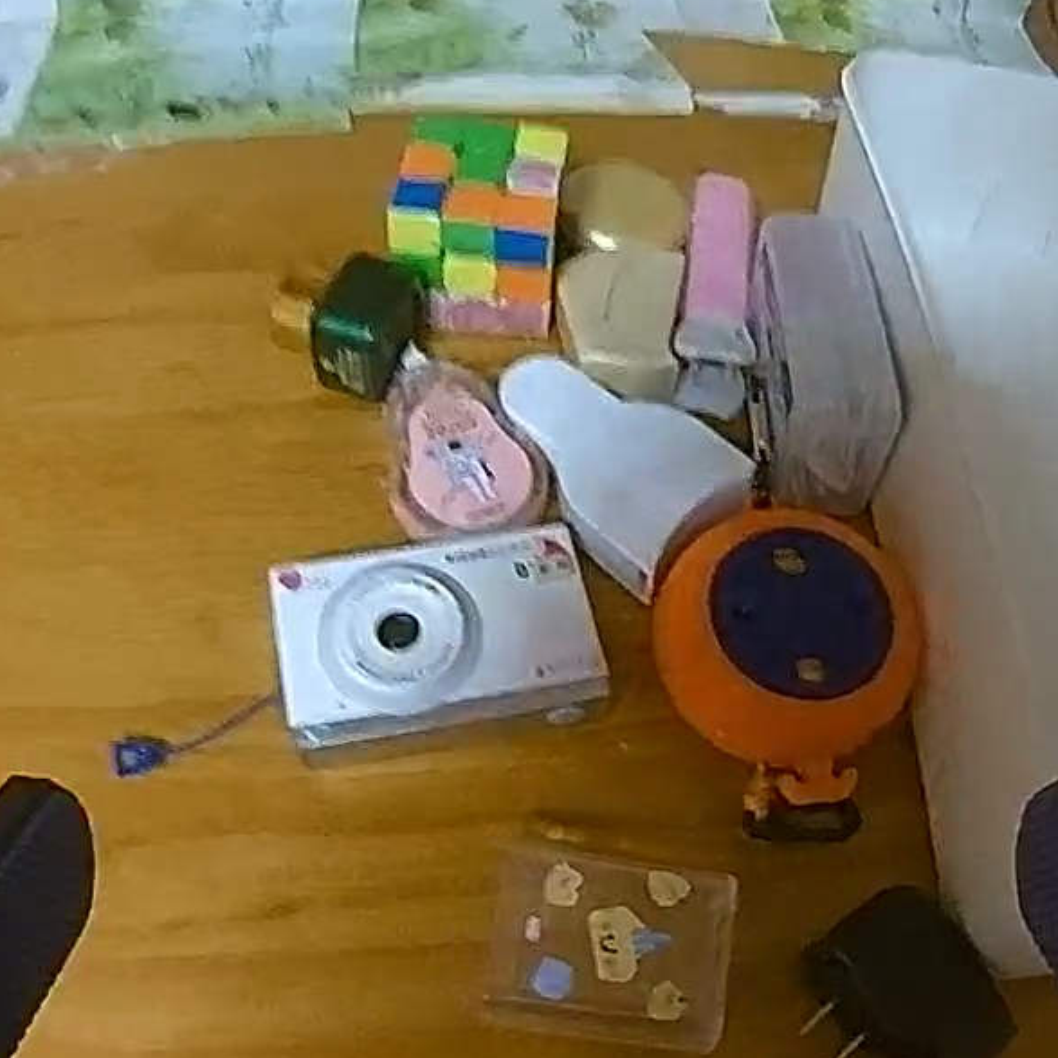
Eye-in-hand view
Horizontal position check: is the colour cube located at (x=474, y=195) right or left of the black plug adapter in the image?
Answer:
left
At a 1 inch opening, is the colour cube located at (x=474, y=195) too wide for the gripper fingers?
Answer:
yes
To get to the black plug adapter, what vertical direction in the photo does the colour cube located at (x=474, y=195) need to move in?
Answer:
down
